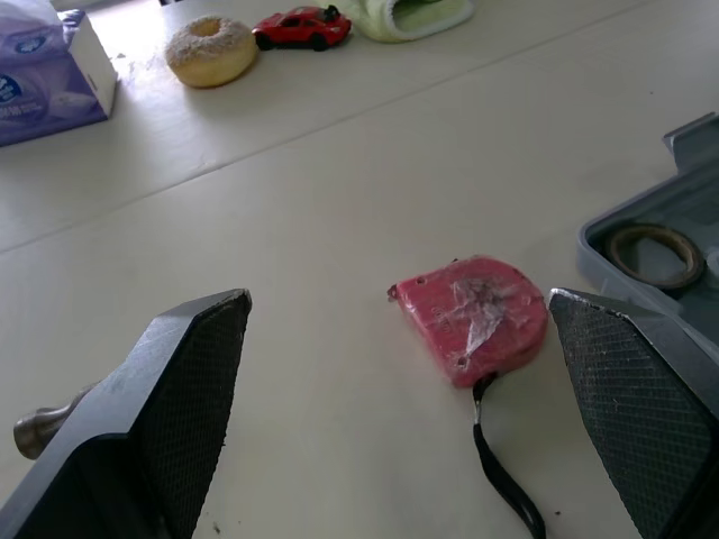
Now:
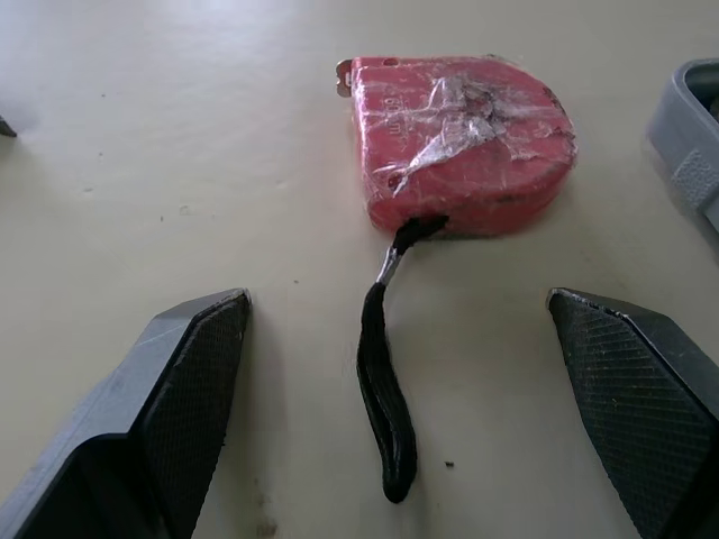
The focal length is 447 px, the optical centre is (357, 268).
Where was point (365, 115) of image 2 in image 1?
[426, 325]
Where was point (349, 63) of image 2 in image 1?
[395, 288]
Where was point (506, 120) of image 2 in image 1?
[502, 299]
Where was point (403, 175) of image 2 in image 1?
[466, 358]
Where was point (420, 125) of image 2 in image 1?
[459, 321]
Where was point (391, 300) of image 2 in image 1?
[484, 429]
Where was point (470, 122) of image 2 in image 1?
[484, 309]
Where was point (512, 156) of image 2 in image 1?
[517, 324]
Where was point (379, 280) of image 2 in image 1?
[476, 422]
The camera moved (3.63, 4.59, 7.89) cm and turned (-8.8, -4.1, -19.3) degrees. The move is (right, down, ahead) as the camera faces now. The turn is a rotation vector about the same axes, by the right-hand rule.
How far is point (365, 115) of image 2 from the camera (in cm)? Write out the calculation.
Match in image 1: (426, 325)
Lens distortion: small
Without the rotation = (426, 325) rotated by (8.8, 4.1, 19.3) degrees = (446, 283)
Shift in y = 283 - 115 = 168 px
Pixels from centre = 283 - 268 = 15 px
Depth = (focal length × move down - pixels from centre × move ahead) / shift = (447 × 4.59 - 15 × 7.89) / 168 = (2051.73 - 118.35) / 168 = 1933.38 / 168 = 11.5 cm
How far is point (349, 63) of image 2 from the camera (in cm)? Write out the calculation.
Match in image 1: (395, 288)
Lens distortion: small
Without the rotation = (395, 288) rotated by (8.8, 4.1, 19.3) degrees = (430, 237)
Shift in y = 237 - 63 = 174 px
Pixels from centre = 237 - 268 = -31 px
Depth = (focal length × move down - pixels from centre × move ahead) / shift = (447 × 4.59 - (-31) × 7.89) / 174 = (2051.73 - (-244.59)) / 174 = 2296.32 / 174 = 13.2 cm
